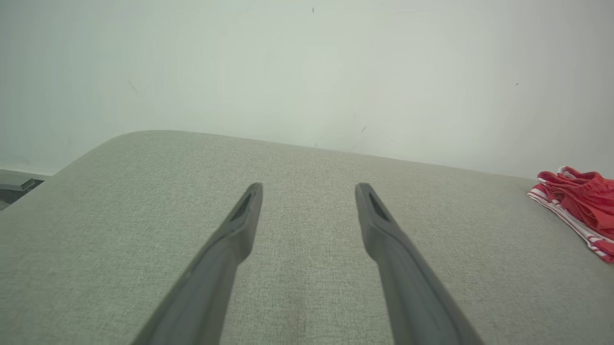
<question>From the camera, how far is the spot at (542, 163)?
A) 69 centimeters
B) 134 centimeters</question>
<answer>A</answer>
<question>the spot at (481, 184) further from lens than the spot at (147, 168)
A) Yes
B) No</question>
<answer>A</answer>
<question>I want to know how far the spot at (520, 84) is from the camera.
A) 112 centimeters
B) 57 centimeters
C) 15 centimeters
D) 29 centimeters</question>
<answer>B</answer>
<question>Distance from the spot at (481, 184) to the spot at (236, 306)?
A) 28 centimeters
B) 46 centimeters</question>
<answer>B</answer>
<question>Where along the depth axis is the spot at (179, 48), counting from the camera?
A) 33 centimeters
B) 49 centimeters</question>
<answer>B</answer>
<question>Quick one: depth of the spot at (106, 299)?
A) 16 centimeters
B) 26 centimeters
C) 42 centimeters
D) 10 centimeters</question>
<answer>A</answer>
